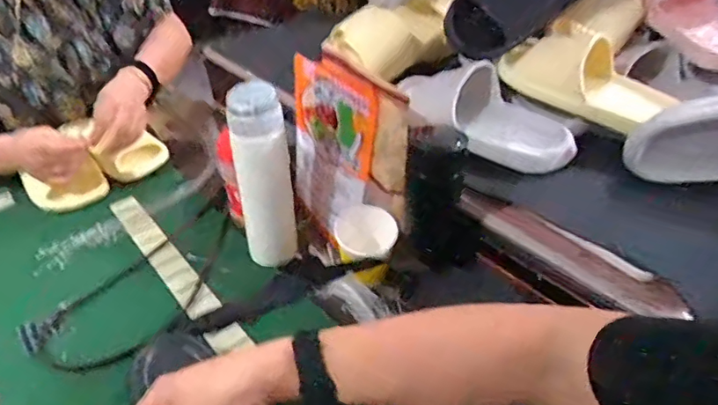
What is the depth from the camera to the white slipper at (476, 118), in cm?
71.7
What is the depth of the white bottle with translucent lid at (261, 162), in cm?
65.1
